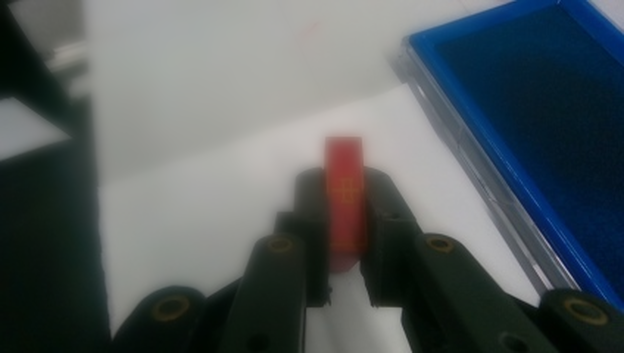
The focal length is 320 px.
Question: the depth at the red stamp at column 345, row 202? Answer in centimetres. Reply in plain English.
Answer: 8.9 centimeters.

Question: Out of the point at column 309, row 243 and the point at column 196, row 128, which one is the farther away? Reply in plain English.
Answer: The point at column 196, row 128 sits farther back.

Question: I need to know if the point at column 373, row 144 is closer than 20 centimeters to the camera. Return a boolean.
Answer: true

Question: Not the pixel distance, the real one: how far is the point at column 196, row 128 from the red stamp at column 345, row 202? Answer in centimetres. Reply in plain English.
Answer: Roughly 9.2 centimeters in a straight line.

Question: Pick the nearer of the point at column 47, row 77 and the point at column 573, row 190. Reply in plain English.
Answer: The point at column 573, row 190, I think.

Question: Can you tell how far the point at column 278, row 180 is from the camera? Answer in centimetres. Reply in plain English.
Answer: The depth is 13.6 centimeters.

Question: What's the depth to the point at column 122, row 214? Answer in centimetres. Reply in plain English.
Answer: I'd estimate 13.3 centimeters.

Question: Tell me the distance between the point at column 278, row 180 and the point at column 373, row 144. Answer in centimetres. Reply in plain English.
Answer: Best guess: 4.4 centimeters.

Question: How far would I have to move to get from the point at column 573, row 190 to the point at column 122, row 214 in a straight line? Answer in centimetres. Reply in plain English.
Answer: They're about 17.3 centimeters apart.

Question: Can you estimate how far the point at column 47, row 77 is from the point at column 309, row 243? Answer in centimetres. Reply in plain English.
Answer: It comes to 38.6 centimeters.

